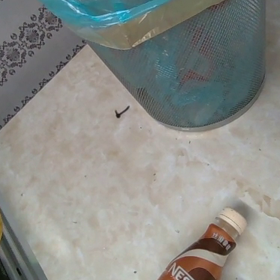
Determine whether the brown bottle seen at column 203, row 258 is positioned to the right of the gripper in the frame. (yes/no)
Yes.

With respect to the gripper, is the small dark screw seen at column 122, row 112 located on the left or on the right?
left

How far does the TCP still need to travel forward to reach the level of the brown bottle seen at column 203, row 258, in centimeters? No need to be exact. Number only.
14

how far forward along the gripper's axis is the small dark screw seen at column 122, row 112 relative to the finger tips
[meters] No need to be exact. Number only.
0.40

